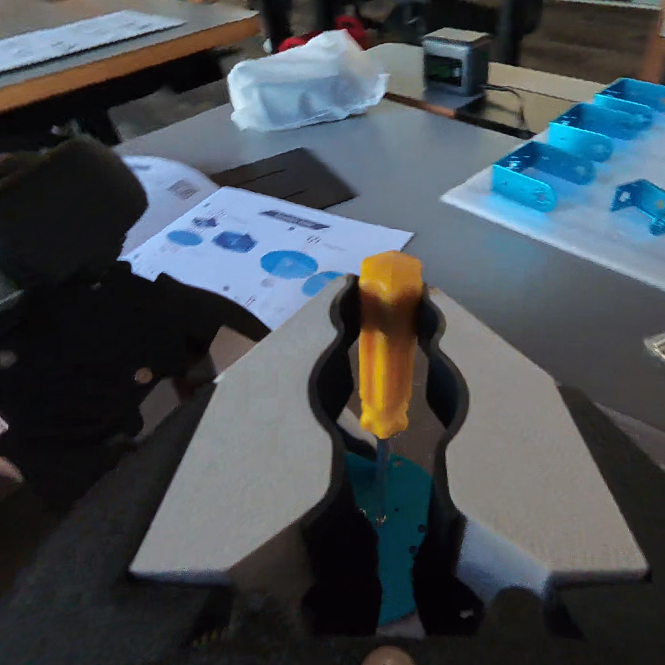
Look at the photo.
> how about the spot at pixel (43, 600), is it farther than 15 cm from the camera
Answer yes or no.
No
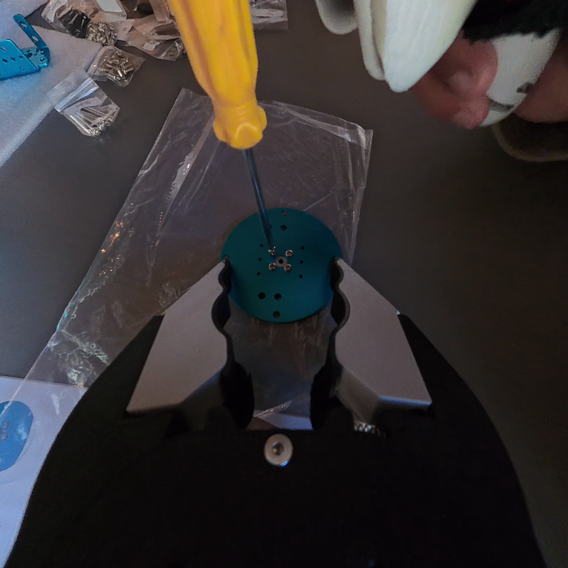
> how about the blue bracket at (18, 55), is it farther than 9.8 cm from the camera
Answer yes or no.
Yes
